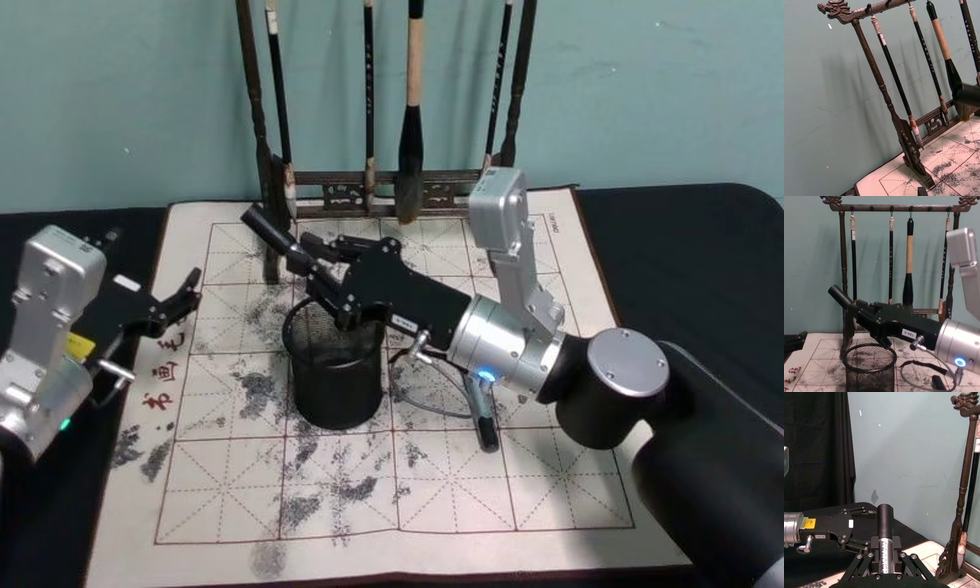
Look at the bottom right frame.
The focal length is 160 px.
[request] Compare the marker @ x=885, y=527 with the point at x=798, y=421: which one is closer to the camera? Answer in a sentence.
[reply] Of the marker @ x=885, y=527 and the point at x=798, y=421, the one in front from the camera's view is the marker @ x=885, y=527.
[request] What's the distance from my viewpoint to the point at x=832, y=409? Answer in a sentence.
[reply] The distance from the camera to the point at x=832, y=409 is 87.1 cm.
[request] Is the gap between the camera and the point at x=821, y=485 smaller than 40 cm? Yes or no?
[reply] No
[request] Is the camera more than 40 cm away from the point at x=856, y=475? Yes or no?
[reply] Yes
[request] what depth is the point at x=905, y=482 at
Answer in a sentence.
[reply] The estimated depth of the point at x=905, y=482 from the camera is 58.7 cm.
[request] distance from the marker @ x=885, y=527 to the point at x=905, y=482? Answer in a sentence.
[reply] Measured point to point, the marker @ x=885, y=527 and the point at x=905, y=482 are 43.6 cm apart.
